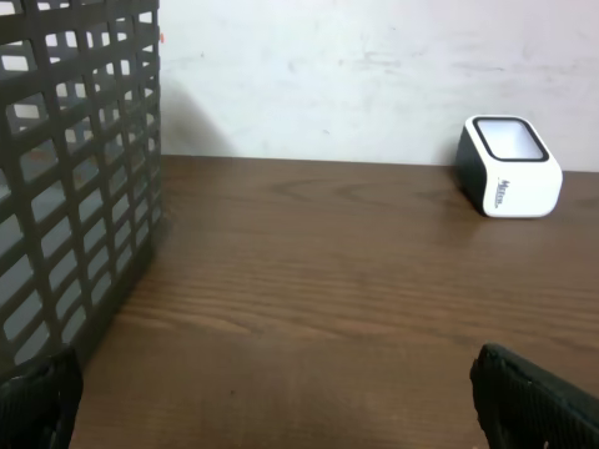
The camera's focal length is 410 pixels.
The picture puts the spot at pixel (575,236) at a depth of 18 inches.
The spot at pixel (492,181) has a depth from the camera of 19 inches.
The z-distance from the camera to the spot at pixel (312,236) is 17 inches.
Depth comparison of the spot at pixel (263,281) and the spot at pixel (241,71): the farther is the spot at pixel (241,71).
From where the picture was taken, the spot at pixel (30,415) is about 3 inches away.
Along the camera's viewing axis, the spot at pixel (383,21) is 20 inches out.
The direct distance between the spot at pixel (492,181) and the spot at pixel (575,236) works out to 4 inches.
